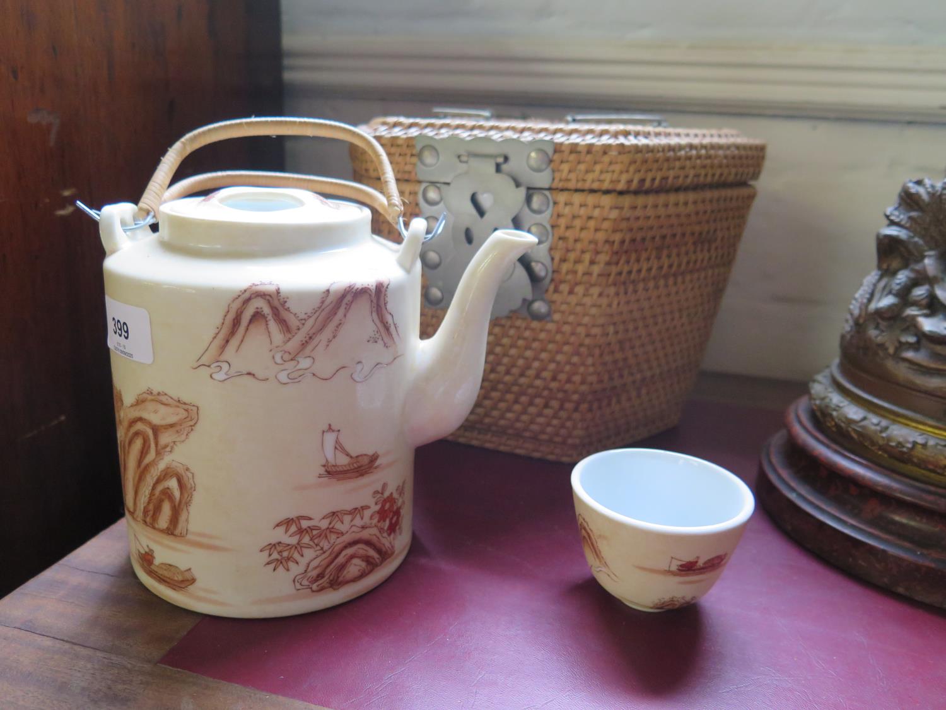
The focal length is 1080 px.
**Question:** how far away is the woven basket lid near (593, 151) from the camera in this shot
**Answer:** 459 mm

**Question:** how far away is the metal lock plate from the camera in this shot
**Answer:** 490 mm

**Question:** how far away is the porcelain teapot from the camera in this shot
**Answer:** 380 mm

**Question:** how far away is the wicker basket from the camera in this shot
**Answer:** 483 mm

**Question:** how far away is the tea bowl from the camera in this shot
**Answer:** 410 mm

**Question:** how far away is point (933, 132) from the camera in this shot
**Answer:** 577 mm

